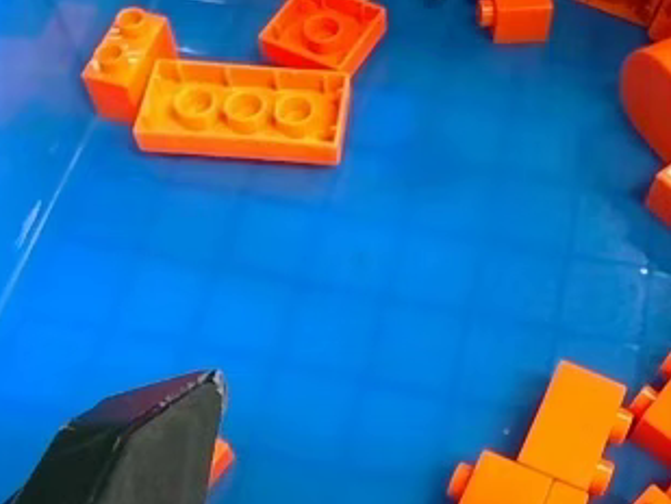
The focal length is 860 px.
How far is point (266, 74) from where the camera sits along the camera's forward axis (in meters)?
0.265

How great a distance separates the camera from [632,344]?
0.219 metres

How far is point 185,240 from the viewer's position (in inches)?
9.74

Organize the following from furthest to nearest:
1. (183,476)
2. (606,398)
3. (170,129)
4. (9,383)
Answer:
(170,129), (9,383), (606,398), (183,476)

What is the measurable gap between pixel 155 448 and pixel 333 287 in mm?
155

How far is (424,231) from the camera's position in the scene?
9.63 inches

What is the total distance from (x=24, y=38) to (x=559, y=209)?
0.151 meters

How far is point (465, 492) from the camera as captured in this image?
18.8 cm

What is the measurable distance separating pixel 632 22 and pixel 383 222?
0.115m

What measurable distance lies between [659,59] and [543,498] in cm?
13.1

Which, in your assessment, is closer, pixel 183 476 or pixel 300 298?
pixel 183 476

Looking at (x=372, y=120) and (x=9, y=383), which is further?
(x=372, y=120)

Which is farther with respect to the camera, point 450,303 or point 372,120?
point 372,120

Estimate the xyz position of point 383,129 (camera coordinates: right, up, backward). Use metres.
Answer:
(0.015, 0.037, -0.266)

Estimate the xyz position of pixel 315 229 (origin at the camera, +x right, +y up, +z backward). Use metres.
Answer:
(-0.005, 0.006, -0.247)

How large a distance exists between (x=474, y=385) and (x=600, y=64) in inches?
4.84

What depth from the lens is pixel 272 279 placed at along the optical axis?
0.239 m

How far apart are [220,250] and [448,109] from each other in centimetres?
8.3

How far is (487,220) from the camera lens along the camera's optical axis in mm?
245

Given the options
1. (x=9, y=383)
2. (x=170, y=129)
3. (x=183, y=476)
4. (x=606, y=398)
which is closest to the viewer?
(x=183, y=476)

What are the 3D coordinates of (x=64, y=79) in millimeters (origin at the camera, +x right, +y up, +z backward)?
(-76, 48, -260)

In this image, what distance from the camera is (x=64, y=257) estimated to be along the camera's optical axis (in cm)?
24.6

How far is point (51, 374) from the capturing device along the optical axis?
0.226m
